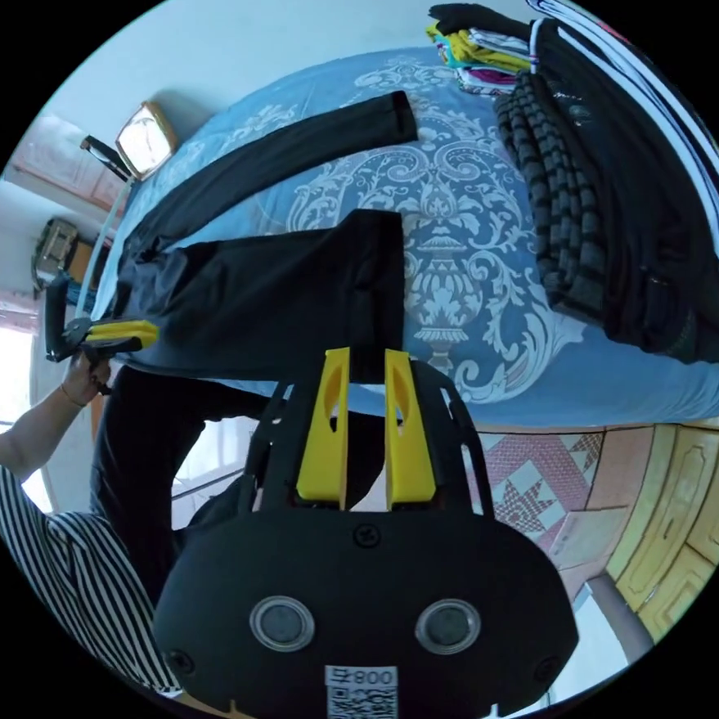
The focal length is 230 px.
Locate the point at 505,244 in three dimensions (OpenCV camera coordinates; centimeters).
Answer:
(13.6, -10.8, 17.2)

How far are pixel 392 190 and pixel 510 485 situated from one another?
82.5cm

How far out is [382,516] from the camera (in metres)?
0.05

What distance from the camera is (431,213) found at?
198 millimetres

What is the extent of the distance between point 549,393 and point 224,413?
699 mm

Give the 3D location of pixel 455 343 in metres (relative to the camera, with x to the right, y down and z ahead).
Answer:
(0.079, -0.014, 0.178)

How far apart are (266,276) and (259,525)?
0.25 m

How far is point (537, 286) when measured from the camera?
162 mm

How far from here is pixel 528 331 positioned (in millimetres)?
160

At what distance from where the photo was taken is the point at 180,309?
11.38 inches

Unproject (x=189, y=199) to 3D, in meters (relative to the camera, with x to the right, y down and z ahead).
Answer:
(-0.399, -0.368, 0.367)

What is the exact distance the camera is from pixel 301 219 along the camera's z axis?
247 millimetres

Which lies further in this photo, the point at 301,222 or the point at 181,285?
the point at 181,285

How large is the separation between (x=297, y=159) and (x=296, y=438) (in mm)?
396

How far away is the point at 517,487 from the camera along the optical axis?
564 millimetres

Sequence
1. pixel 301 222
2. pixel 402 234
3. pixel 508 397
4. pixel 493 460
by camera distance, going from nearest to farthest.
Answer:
pixel 508 397
pixel 402 234
pixel 301 222
pixel 493 460

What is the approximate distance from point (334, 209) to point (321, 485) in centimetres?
27.2

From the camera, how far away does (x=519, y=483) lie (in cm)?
56.4

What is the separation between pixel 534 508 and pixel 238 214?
1.09 metres

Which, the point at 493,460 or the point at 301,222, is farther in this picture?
the point at 493,460

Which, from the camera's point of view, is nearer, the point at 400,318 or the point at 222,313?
the point at 400,318

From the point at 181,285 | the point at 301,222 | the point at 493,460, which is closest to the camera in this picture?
the point at 301,222

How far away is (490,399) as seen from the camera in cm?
17.5
